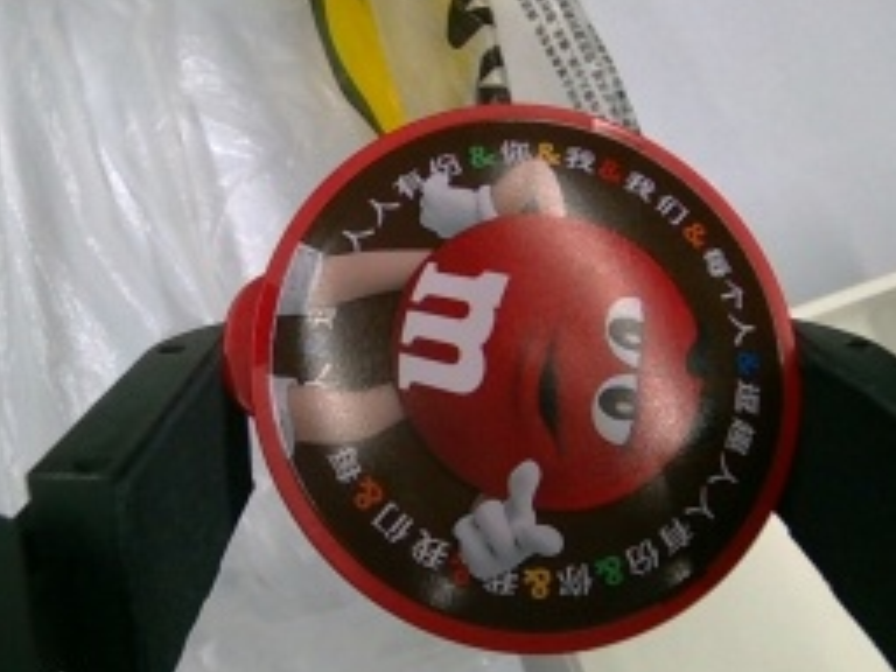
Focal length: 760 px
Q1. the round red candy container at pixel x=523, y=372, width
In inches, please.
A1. 2.3 inches

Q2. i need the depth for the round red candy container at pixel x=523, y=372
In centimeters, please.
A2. 8.3 centimeters

